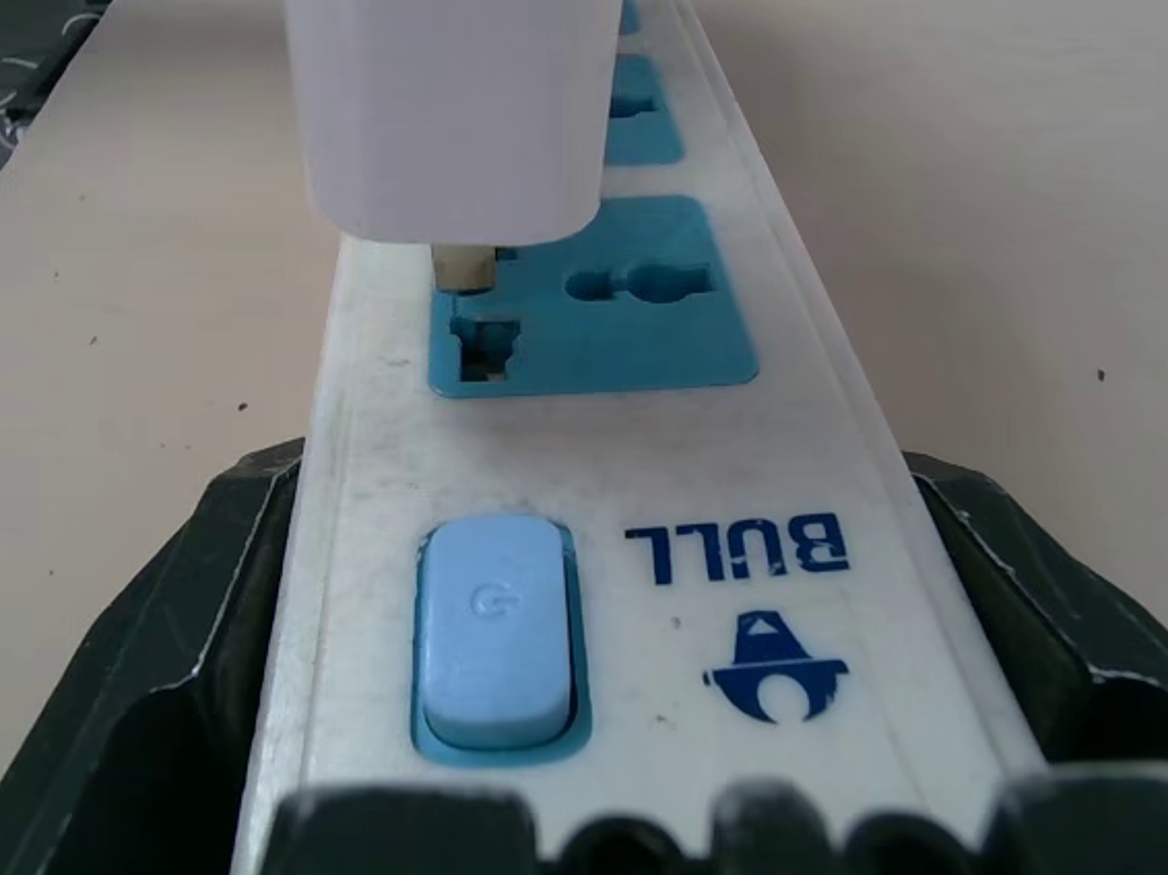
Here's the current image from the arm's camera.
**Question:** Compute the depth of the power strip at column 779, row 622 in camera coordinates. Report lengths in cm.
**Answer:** 6.4 centimeters

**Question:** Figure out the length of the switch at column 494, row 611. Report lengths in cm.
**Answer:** 1.8 centimeters

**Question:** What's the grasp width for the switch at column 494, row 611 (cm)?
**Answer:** 1.1 centimeters

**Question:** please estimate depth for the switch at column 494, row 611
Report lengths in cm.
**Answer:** 6.3 centimeters

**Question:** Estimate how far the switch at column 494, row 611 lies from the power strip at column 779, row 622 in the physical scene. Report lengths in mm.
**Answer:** 22 millimeters

